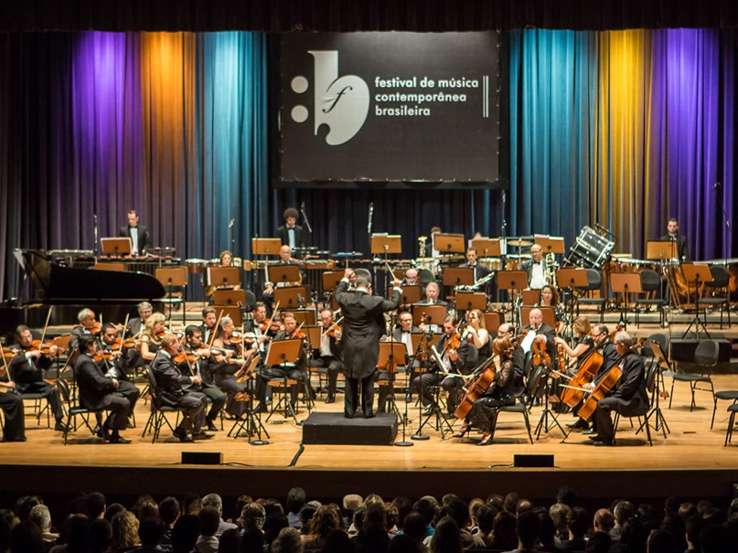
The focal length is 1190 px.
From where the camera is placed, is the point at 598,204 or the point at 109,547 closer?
the point at 109,547

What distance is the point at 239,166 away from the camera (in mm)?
20172

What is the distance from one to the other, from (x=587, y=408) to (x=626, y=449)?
22.4 inches

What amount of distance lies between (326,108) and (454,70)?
7.09ft

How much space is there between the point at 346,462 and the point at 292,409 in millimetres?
2618

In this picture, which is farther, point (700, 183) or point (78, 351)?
point (700, 183)

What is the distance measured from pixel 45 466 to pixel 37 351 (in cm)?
212

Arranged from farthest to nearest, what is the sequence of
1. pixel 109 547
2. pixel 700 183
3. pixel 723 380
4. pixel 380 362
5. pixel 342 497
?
pixel 700 183 > pixel 723 380 > pixel 380 362 > pixel 342 497 > pixel 109 547

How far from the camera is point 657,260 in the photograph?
17.5m

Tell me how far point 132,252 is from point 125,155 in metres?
2.93

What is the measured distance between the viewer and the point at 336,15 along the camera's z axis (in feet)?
41.5

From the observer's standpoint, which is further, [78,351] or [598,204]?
[598,204]

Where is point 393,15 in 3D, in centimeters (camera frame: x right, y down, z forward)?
(26, -276, 1266)

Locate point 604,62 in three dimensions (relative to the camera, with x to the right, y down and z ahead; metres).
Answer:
(3.92, -3.55, 19.77)

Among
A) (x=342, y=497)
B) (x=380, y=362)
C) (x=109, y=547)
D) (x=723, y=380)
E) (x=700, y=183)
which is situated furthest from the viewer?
(x=700, y=183)

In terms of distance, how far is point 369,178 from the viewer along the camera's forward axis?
19576mm

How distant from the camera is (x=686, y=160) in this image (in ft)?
63.5

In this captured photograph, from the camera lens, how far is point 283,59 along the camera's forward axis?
19.5 meters

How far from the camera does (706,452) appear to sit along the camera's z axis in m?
11.0

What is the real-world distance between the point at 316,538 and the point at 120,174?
46.3 feet

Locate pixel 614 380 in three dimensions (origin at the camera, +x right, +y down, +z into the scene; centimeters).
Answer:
(238, 101, 1149)

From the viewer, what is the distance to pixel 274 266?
15.2 meters

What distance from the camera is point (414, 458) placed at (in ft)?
35.5
